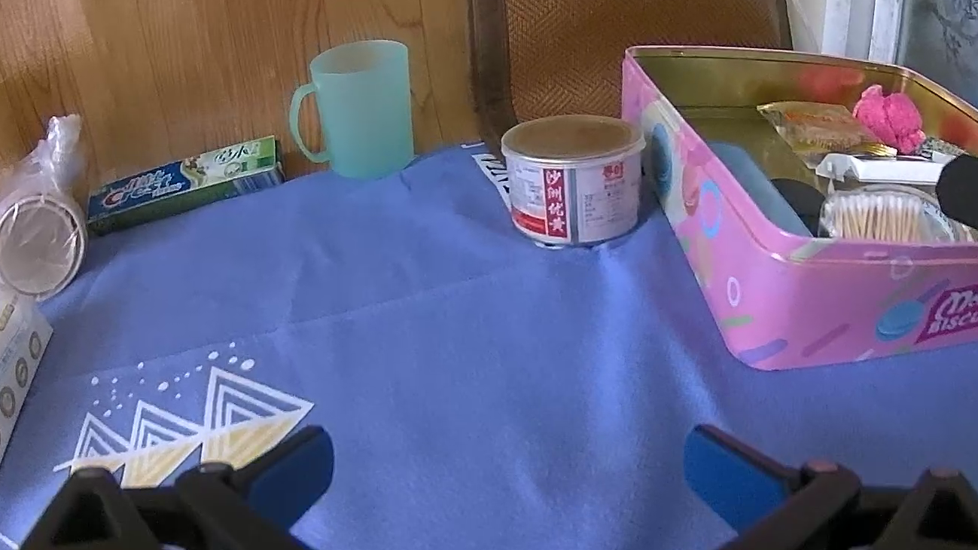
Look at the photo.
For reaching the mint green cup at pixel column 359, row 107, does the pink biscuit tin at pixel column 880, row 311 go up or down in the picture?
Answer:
up
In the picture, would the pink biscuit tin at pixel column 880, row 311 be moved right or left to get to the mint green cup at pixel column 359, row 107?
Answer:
left
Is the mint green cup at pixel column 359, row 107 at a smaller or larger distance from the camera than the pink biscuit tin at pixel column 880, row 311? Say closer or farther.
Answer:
farther
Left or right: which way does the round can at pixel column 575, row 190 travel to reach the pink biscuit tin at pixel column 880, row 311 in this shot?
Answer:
right
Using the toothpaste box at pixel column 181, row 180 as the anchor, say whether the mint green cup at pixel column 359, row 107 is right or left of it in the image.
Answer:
right
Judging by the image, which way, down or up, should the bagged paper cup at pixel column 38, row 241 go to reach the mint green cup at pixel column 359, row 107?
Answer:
up
